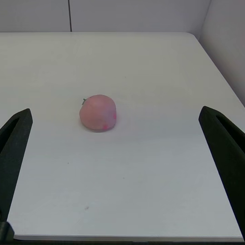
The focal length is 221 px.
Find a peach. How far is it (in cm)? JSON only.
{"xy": [97, 112], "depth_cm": 34.0}
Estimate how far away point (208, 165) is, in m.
0.315
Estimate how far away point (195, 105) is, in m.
0.411
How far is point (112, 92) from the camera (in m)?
0.447
